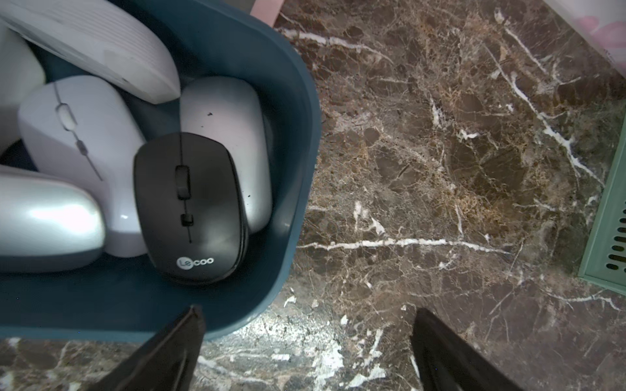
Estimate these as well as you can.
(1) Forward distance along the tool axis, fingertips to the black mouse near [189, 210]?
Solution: Counting only the direction the gripper points, the black mouse near [189, 210] is ahead of the jaw tips by 4.4 centimetres.
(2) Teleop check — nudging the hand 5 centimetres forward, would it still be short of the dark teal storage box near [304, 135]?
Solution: Yes.
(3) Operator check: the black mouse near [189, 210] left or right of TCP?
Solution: In this image, the black mouse near [189, 210] sits on the gripper's left.
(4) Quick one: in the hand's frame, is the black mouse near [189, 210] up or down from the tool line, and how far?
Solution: For the arm to point straight at the black mouse near [189, 210], its up/down shift in gripper coordinates is 2.5 centimetres up.
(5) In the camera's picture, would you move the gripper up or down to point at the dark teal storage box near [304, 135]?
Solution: To point straight at the dark teal storage box near [304, 135], the robot's hand shifts in its camera picture up.
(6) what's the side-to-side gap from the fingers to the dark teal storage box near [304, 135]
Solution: Taken left-right from the claw, the dark teal storage box near [304, 135] is located 0.1 centimetres to the left.
